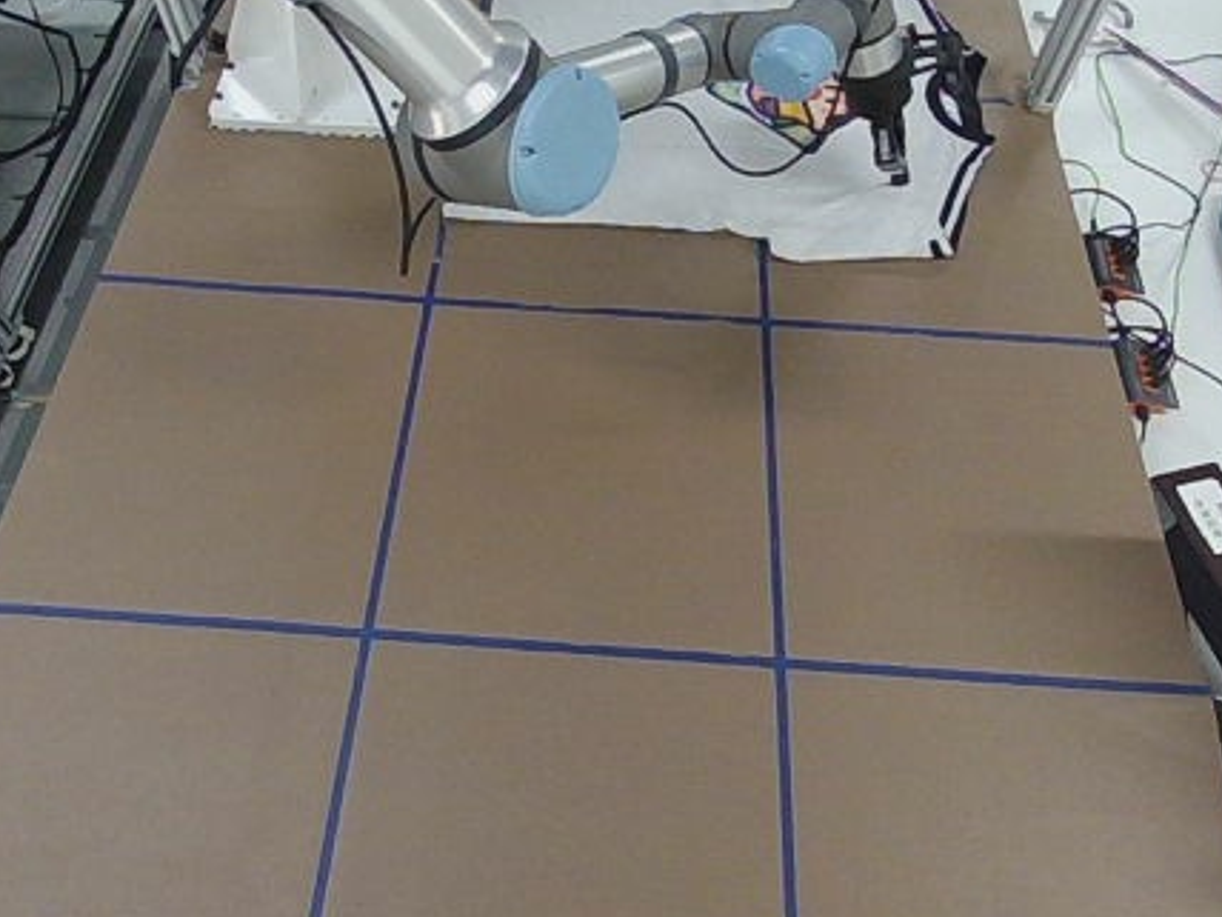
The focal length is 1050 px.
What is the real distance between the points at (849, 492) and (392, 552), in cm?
48.1
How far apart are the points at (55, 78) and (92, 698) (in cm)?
190.5
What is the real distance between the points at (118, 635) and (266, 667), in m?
0.151
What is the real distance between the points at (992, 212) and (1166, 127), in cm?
45.1
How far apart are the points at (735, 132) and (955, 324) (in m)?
0.385
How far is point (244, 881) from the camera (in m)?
0.901
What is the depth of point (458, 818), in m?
0.928
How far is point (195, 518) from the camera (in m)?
1.091
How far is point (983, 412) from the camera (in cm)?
117.2
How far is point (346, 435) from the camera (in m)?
1.153
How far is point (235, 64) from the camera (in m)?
1.464
